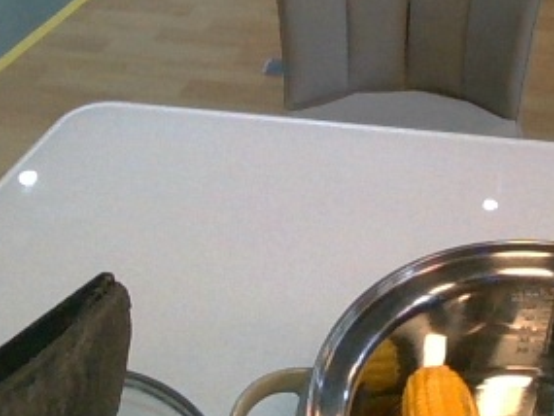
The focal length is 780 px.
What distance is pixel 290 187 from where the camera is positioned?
2.454ft

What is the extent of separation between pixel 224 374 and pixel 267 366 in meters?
0.030

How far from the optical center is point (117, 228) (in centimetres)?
71.3

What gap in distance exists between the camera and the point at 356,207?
72.0 centimetres

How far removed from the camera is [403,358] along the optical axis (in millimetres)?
408

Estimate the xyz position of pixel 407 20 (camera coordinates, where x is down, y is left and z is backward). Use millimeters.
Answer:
(-355, -246, -1430)

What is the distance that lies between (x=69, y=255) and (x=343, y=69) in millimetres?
891

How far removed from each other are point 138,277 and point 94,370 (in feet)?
1.878

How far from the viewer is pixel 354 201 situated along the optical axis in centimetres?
72.5

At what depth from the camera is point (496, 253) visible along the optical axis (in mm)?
422

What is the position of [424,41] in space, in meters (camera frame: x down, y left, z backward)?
(-0.315, -0.280, -1.432)

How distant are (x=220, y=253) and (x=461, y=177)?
24.7 centimetres

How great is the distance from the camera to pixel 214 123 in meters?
0.849

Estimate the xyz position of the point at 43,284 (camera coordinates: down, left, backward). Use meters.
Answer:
(0.060, 0.185, -0.658)

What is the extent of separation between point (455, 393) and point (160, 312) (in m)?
0.296

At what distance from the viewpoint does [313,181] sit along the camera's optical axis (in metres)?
0.754

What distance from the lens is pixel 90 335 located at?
0.299 feet
